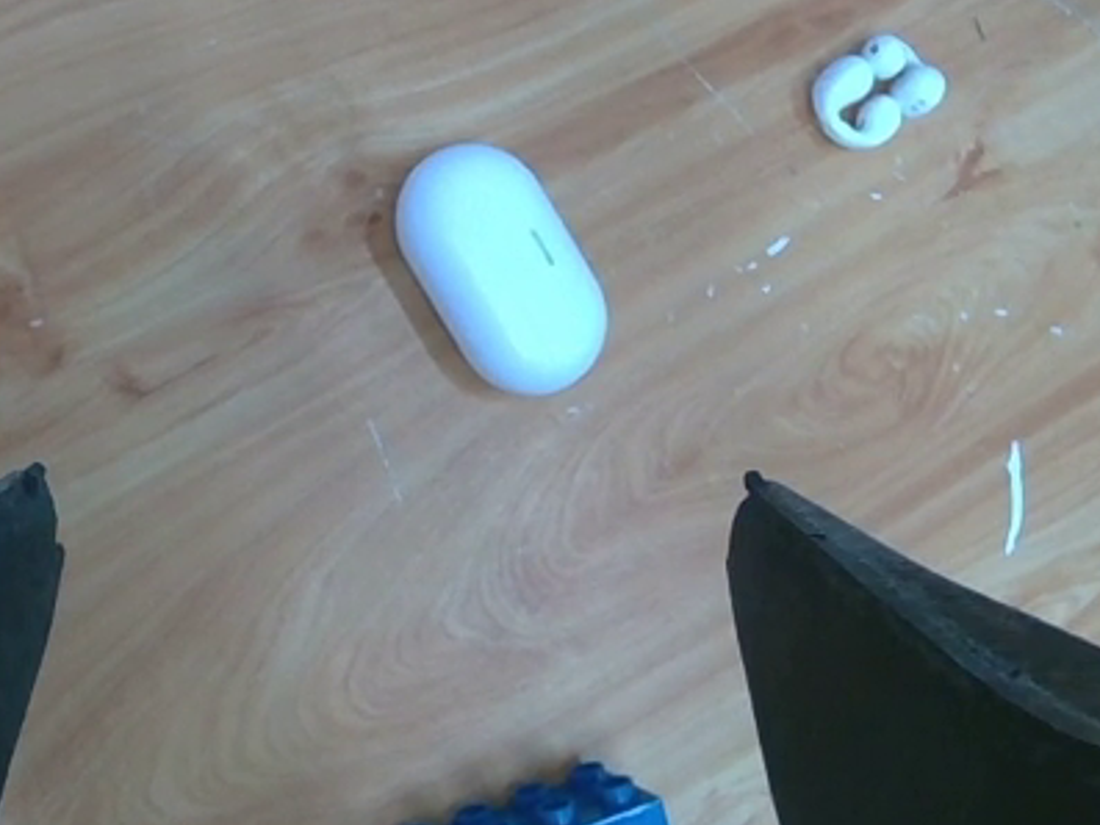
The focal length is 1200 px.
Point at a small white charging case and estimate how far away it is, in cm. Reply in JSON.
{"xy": [483, 236], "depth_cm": 29.5}
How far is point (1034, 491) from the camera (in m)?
0.361
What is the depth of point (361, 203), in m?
0.312
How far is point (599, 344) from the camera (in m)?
0.307
